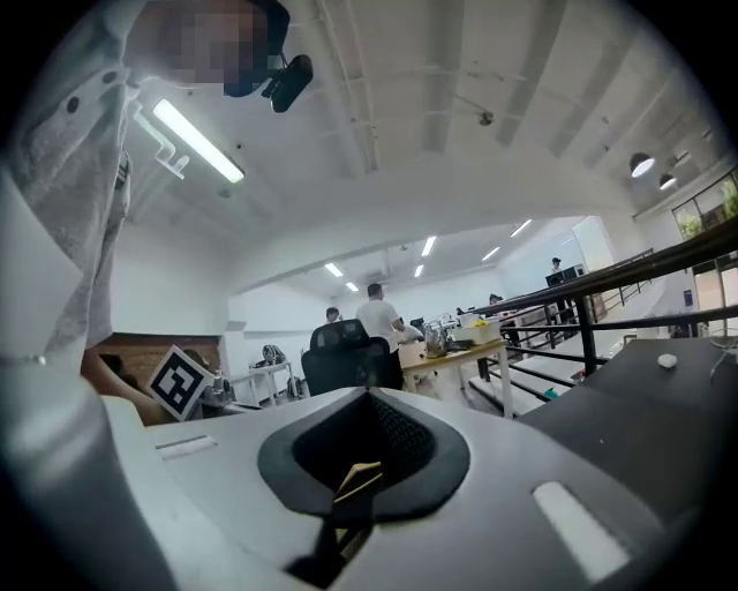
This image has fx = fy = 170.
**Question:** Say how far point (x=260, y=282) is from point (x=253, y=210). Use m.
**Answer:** Straight-line distance, point (x=260, y=282) to point (x=253, y=210): 1.23 meters.

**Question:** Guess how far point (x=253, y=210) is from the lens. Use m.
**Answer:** Point (x=253, y=210) appears at a camera distance of 2.42 meters.

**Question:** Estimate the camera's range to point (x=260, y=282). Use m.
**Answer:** The photo places point (x=260, y=282) at a depth of 2.52 meters.

